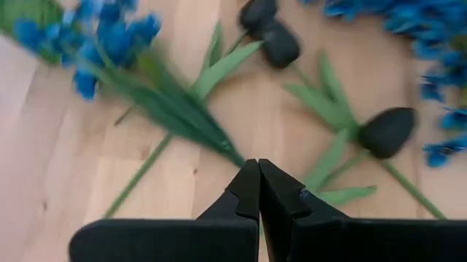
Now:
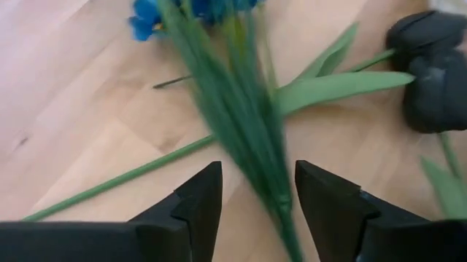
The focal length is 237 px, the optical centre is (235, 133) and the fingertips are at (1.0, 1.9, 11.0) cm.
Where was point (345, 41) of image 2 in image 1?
[217, 35]
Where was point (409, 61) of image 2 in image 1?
[256, 32]
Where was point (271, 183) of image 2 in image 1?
[214, 138]
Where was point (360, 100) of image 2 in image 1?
[243, 65]
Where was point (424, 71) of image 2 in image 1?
[262, 36]
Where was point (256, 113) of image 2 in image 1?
[186, 106]
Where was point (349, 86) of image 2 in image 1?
[230, 63]
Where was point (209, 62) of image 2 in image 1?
[143, 90]
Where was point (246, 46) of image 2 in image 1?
[159, 70]
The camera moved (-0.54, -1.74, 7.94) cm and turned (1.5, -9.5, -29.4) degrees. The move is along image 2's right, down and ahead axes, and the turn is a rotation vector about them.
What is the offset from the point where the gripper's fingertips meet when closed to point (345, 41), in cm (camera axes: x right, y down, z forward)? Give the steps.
In image 1: (217, 35)
Lens distortion: small
Without the rotation = (217, 35) rotated by (-1.5, 9.5, 29.4) degrees = (304, 54)
Shift in x = 304 − 345 = -41 px
Pixels from centre = 304 − 235 = 69 px
Depth = (focal length × move right − pixels from centre × move ahead) ÷ shift = (237 × (-0.54) − 69 × 7.94) ÷ (-41) = (-127.98 − 547.86) ÷ (-41) = -675.84 ÷ (-41) = 16.5 cm
Right of the camera = (x − centre x) × depth ÷ focal length = (345 − 235) × 16.5 ÷ 237 = 7.7 cm
Down from the camera = (y − centre y) × depth ÷ focal length = (41 − 133) × 16.5 ÷ 237 = -6.4 cm
From the fingertips = (right, down, depth) − fingertips = (7.7, -6.4, 16.5) − (1.0, 1.9, 11.0) = (6.7, -8.3, 5.5) cm
Would the fingertips close on that exact spot? no
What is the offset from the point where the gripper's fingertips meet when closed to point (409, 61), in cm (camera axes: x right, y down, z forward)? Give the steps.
In image 1: (256, 32)
Lens distortion: small
Without the rotation = (256, 32) rotated by (-1.5, 9.5, 29.4) degrees = (342, 69)
Shift in x = 342 − 409 = -67 px
Pixels from centre = 342 − 235 = 107 px
Depth = (focal length × move right − pixels from centre × move ahead) ÷ shift = (237 × (-0.54) − 107 × 7.94) ÷ (-67) = (-127.98 − 849.58) ÷ (-67) = -977.56 ÷ (-67) = 14.6 cm
Right of the camera ≈ 10.9 cm
Down from the camera ≈ -4.5 cm
From the fingertips = (right, down, depth) − fingertips = (10.9, -4.5, 14.6) − (1.0, 1.9, 11.0) = (9.9, -6.4, 3.6) cm
Would the fingertips close on that exact spot? no
